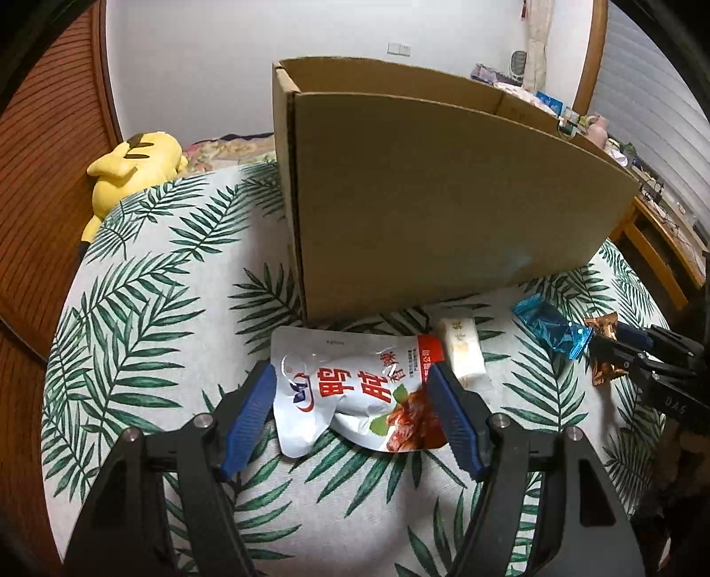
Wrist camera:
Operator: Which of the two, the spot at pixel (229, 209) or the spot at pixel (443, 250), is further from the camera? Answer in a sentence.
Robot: The more distant is the spot at pixel (229, 209).
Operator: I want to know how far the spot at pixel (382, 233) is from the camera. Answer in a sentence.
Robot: Its depth is about 0.108 meters.
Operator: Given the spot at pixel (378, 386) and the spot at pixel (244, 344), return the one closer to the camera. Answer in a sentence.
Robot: That's the spot at pixel (378, 386).
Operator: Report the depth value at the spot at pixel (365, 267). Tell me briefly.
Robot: Maybe 0.124 meters.
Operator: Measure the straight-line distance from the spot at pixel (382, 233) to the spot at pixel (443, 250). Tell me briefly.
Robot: Around 0.038 meters, point to point.
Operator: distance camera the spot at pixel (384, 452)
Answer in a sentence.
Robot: It's about 0.116 meters away.
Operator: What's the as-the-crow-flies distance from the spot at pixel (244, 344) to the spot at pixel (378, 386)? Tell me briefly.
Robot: Estimated: 0.078 meters.
